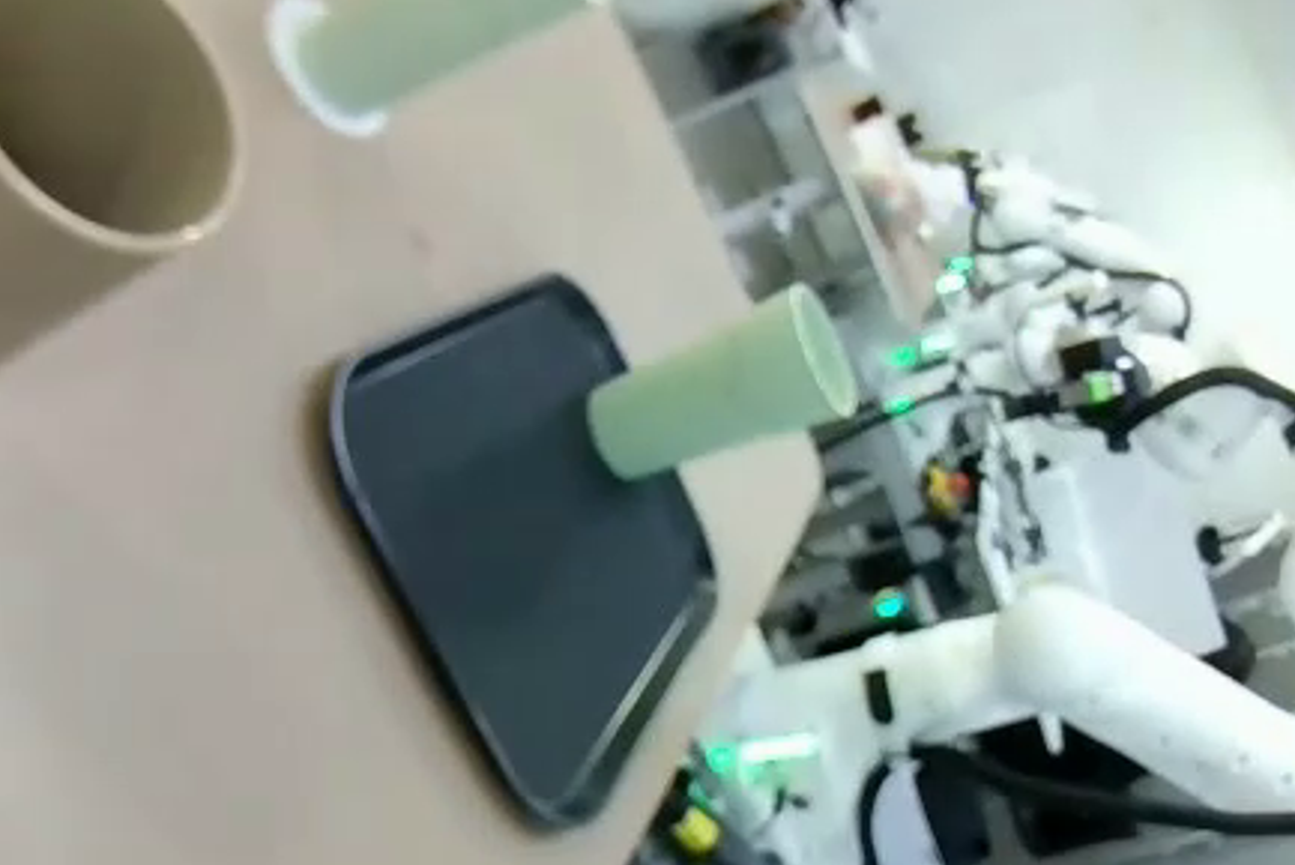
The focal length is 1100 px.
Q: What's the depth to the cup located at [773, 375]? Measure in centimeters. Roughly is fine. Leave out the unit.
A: 65
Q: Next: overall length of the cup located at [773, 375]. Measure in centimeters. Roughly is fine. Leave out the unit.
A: 17
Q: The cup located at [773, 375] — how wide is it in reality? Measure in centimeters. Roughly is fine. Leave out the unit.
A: 7
